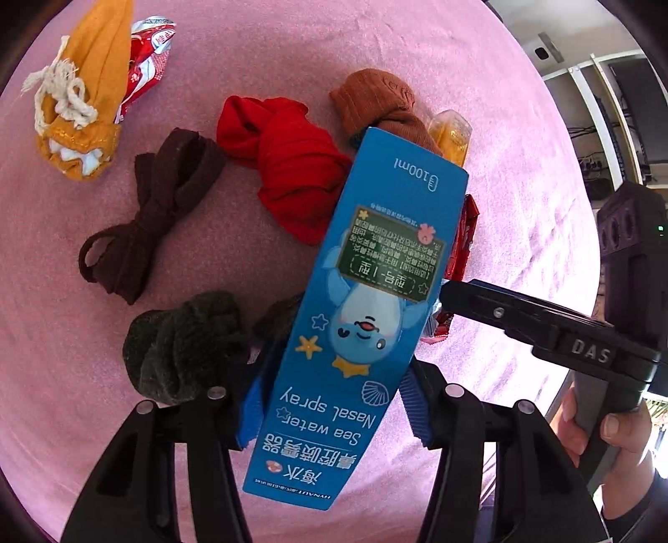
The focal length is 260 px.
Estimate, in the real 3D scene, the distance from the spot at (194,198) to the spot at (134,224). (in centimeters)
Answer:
3.7 centimeters.
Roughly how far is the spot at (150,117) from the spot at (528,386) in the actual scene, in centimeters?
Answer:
47.7 centimeters.
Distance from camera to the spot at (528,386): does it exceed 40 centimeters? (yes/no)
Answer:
No.
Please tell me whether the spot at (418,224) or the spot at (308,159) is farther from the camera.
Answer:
The spot at (308,159).
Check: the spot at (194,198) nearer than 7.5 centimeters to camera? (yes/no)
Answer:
No.
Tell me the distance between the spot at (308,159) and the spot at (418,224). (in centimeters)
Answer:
6.0 centimeters.
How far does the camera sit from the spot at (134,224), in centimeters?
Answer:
9.9 centimeters.
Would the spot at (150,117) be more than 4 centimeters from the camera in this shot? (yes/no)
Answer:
Yes.
